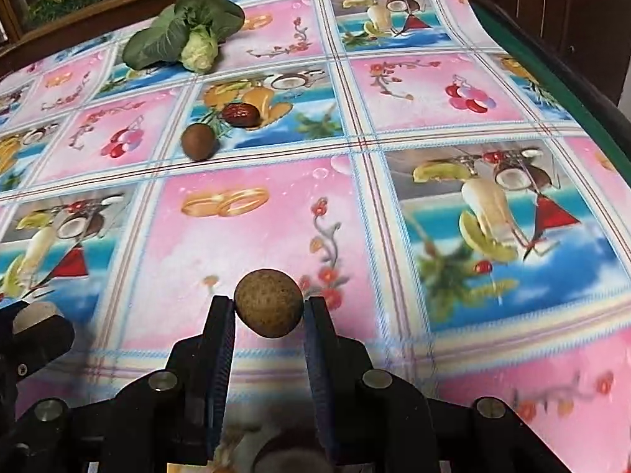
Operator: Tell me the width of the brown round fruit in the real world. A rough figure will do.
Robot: About 1 in.
